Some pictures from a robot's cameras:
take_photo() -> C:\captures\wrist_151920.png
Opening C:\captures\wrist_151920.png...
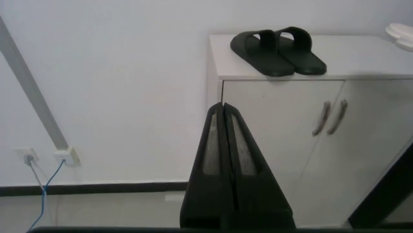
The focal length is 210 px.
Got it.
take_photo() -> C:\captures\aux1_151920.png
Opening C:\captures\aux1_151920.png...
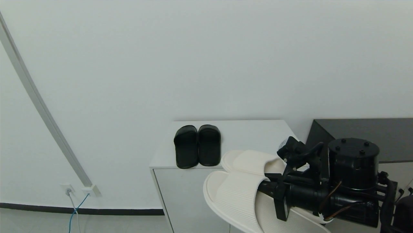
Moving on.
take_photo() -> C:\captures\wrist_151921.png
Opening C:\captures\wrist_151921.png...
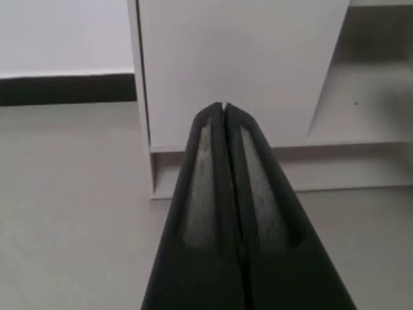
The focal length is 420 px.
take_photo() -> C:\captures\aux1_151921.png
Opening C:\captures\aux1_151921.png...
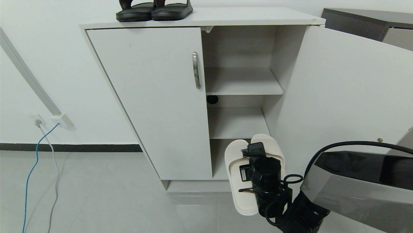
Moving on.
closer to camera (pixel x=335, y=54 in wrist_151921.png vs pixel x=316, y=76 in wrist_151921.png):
pixel x=316, y=76 in wrist_151921.png
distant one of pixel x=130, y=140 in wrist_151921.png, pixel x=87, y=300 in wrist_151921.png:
pixel x=130, y=140 in wrist_151921.png
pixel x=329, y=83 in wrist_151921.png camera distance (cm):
61.9
